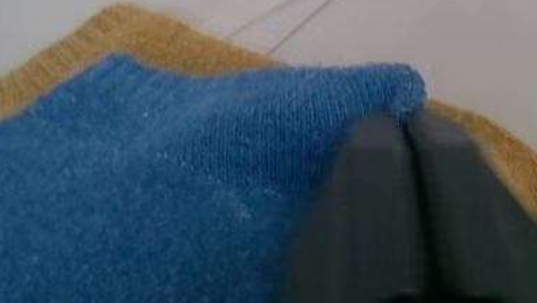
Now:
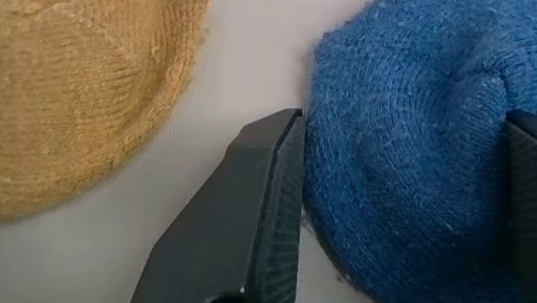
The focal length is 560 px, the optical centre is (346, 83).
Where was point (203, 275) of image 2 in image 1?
on the gripper
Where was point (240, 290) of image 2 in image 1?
on the gripper
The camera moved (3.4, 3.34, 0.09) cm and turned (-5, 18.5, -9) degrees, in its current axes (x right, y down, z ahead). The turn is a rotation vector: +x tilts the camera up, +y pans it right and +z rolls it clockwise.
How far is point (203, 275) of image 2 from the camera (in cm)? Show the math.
Same point in image 1: it moves with the camera, so can't triangulate
Depth ~ 6.3 cm
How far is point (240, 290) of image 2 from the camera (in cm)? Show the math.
Same point in image 1: it moves with the camera, so can't triangulate
Depth ~ 6.1 cm
